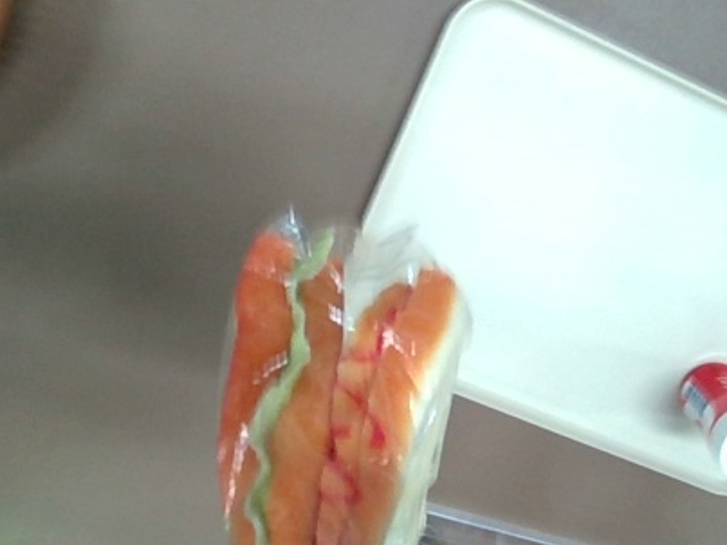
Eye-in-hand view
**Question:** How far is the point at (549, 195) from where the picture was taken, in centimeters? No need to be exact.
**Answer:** 48

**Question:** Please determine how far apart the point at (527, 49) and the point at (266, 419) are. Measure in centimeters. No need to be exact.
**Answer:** 37

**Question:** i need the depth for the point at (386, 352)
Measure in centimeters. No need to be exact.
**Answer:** 15

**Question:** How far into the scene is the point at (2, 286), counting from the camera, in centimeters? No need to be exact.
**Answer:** 53

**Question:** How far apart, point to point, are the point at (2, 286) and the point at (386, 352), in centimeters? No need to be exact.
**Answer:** 47

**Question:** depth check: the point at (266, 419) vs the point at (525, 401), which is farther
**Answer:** point at (525, 401)

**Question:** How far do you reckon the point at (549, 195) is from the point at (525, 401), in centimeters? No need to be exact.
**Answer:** 16

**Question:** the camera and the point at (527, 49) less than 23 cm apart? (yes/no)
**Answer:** No

